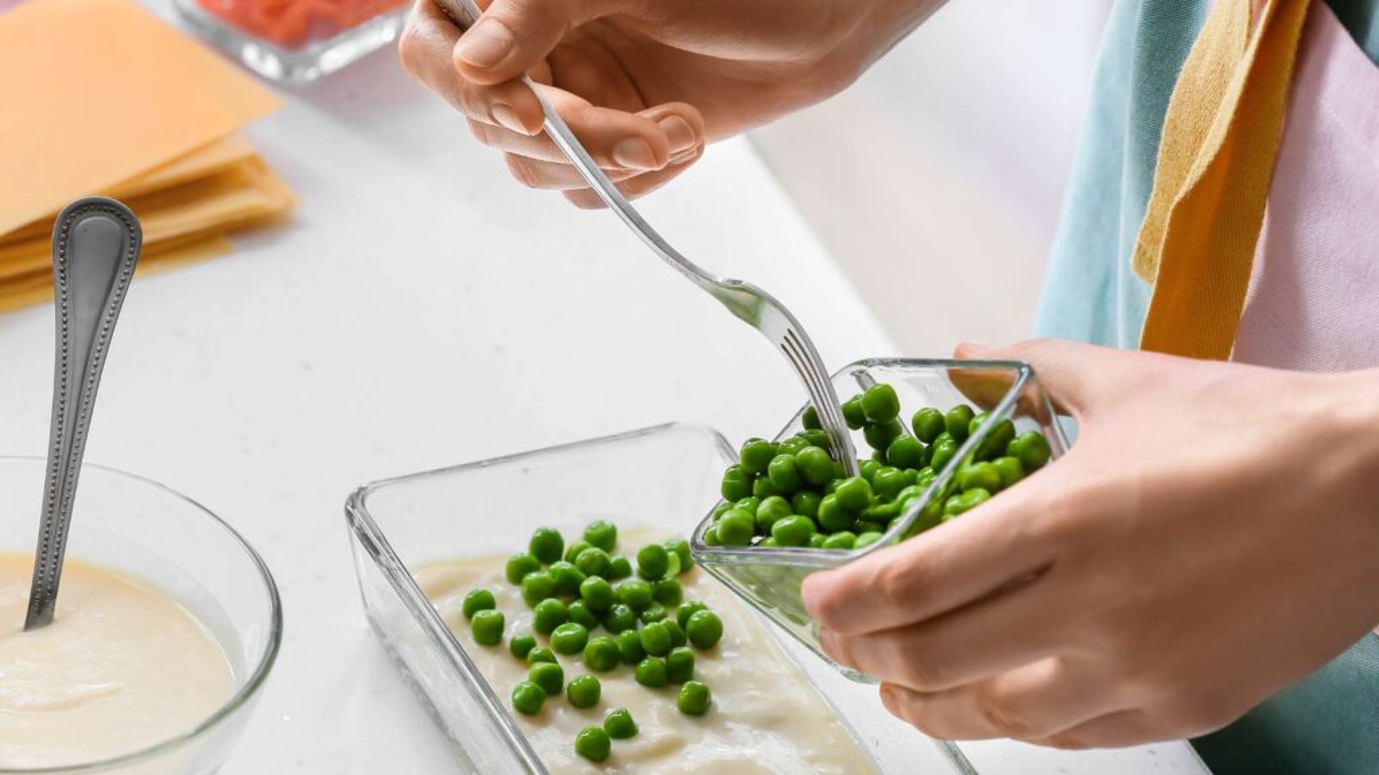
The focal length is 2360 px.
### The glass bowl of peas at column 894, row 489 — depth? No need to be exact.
72 centimetres from the camera.

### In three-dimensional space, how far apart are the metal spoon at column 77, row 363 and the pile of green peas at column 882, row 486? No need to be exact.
They're about 24 centimetres apart.

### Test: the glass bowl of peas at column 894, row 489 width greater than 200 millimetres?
No.

